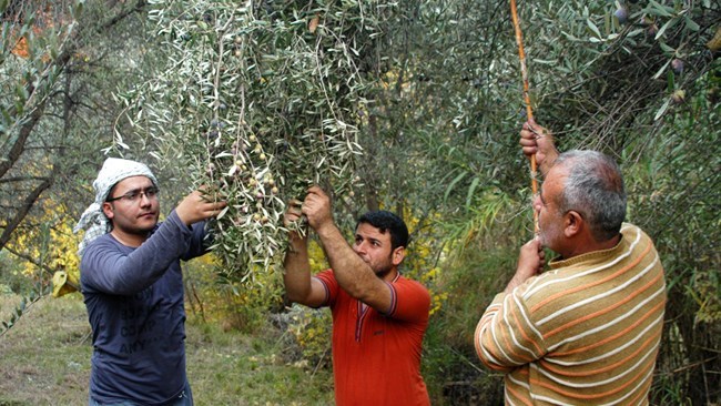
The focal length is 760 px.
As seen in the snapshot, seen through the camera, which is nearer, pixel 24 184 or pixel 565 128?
pixel 565 128

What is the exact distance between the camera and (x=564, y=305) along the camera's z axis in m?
2.19

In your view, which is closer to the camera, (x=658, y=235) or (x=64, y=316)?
(x=658, y=235)

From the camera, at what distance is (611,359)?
87.8 inches

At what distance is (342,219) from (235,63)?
342cm

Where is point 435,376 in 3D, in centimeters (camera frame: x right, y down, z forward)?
(60, 139, 607)

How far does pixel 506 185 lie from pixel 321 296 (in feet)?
3.07

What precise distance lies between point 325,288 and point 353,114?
98 centimetres

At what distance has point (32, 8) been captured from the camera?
4.96 metres

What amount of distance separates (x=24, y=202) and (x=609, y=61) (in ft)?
15.7

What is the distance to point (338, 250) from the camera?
9.48ft

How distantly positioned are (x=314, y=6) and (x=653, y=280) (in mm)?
1409

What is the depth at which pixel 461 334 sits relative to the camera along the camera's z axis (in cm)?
599

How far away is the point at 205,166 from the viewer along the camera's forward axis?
2320 mm

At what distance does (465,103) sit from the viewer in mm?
3430

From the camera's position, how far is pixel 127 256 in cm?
276

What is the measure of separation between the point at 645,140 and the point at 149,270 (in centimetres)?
180

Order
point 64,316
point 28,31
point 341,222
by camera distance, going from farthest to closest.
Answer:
point 64,316
point 341,222
point 28,31

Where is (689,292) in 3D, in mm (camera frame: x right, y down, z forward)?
(1912, 519, 4418)

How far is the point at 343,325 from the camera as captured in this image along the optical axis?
3279 millimetres

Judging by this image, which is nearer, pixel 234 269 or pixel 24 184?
pixel 234 269

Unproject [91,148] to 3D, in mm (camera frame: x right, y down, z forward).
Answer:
(-2011, -410, 5680)

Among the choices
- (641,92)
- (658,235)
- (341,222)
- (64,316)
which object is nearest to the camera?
(641,92)
